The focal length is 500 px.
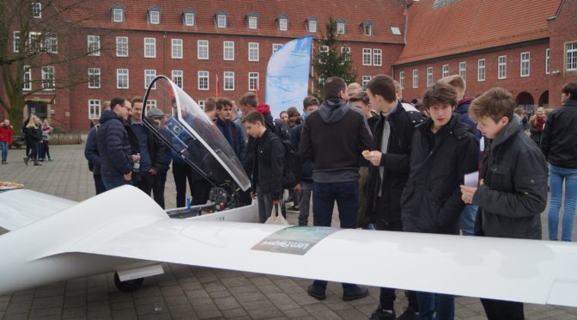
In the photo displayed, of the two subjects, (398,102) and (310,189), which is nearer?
(398,102)

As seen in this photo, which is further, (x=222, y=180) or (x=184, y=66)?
(x=184, y=66)

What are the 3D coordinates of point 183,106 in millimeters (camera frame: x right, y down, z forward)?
(-1184, -604, 5672)

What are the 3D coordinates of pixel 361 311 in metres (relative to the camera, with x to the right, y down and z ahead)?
(0.67, 1.40, 4.64)

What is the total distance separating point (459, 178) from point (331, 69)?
30.0 m

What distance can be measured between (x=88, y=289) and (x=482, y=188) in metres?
4.22

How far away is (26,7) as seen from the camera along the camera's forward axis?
22.8 metres

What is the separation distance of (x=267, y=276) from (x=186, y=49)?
52080 millimetres

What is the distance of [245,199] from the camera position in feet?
21.9

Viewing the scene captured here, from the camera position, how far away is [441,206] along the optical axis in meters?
3.70

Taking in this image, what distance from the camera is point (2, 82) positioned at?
47.2 m

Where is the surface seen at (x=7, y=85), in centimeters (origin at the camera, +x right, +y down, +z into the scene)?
(-1944, -513, 3481)

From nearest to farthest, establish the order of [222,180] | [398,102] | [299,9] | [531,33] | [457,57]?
[398,102] < [222,180] < [531,33] < [457,57] < [299,9]

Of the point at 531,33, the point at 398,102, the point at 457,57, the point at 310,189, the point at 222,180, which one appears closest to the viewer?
the point at 398,102

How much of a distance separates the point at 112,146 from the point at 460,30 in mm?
49280

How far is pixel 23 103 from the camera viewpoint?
35688 millimetres

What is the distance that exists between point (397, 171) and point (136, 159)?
4.06m

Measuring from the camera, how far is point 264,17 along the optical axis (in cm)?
5688

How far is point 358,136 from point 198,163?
7.12ft

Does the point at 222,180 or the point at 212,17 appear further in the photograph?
the point at 212,17

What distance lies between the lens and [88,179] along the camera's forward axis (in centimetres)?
1584

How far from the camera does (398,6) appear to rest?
62.8 m

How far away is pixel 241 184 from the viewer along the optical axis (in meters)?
6.51
